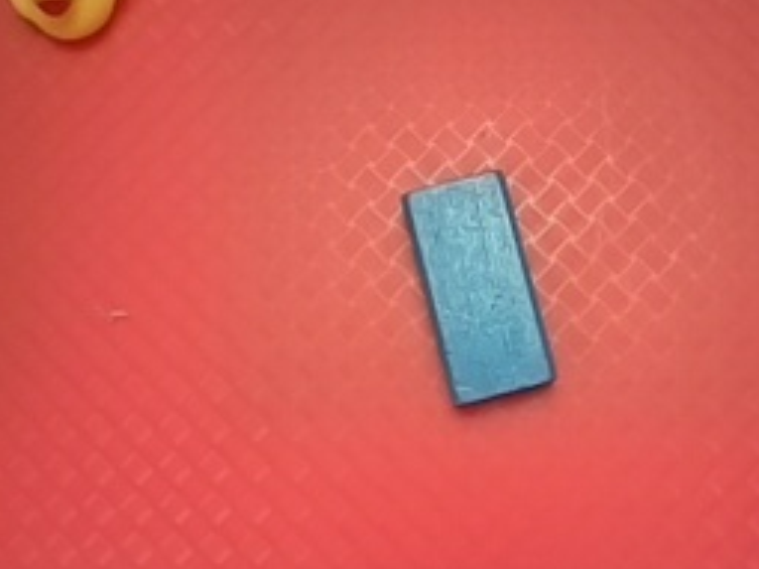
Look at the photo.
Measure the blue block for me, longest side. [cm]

I'd put the blue block at 6.3 cm.

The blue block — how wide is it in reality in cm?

Around 3.0 cm, I'd say.

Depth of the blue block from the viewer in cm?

I'd estimate 28.2 cm.

